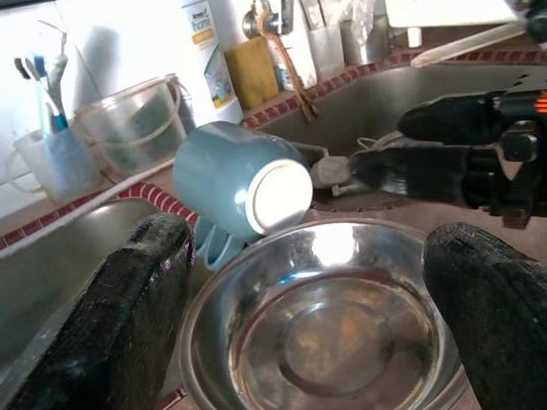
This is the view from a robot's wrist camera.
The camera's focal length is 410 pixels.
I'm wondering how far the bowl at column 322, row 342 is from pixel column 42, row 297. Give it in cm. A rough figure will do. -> 39
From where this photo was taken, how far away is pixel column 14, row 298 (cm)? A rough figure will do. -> 45
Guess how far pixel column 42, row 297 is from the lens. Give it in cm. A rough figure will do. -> 47
